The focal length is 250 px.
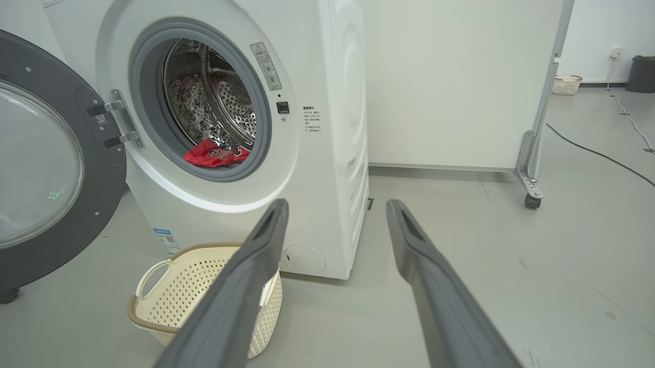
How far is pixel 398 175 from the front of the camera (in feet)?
3.831

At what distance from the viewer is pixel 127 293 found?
714 mm

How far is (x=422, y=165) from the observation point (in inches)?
41.87

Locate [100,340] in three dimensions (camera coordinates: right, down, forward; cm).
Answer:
(-56.2, 34.3, 59.0)

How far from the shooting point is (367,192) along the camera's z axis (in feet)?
3.216

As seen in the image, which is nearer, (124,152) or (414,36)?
(124,152)

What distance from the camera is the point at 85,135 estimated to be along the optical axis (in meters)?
0.486

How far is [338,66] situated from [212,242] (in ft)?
1.813

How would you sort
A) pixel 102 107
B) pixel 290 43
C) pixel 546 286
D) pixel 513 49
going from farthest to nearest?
1. pixel 513 49
2. pixel 546 286
3. pixel 102 107
4. pixel 290 43

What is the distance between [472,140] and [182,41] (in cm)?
98.0

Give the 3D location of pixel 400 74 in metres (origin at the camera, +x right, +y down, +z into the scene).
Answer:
(0.271, -0.466, 0.900)

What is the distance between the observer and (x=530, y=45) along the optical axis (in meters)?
0.748

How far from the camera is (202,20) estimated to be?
1.367ft

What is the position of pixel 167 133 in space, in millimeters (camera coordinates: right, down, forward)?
(-382, -167, 592)

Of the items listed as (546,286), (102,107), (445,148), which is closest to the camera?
(102,107)

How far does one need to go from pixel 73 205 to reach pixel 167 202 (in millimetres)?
196

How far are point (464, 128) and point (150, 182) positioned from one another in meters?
1.045

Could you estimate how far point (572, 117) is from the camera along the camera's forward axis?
1647mm

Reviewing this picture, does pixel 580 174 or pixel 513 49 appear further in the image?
pixel 580 174

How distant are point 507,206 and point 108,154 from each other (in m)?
1.189

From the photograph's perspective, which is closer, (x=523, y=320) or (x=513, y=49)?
(x=523, y=320)

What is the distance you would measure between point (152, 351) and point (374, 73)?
42.18 inches

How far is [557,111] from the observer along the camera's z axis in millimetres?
1796
